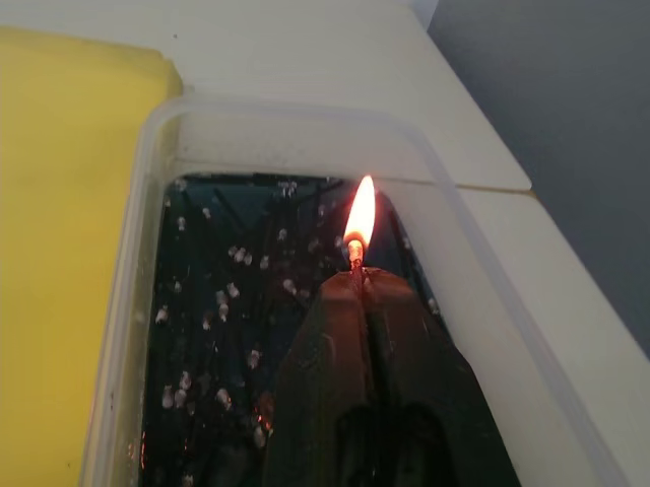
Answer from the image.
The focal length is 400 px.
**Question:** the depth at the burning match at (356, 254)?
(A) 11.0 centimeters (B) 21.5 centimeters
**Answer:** A

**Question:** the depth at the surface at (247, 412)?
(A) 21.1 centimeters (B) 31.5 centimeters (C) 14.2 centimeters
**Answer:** C

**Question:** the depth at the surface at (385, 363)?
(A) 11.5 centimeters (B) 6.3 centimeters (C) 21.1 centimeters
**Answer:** B

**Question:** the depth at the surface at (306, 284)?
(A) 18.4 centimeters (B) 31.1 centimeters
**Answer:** A

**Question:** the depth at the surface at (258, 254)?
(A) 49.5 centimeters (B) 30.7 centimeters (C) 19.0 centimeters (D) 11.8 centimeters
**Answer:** C

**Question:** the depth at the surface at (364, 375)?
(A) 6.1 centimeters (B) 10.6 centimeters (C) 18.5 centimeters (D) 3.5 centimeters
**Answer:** A

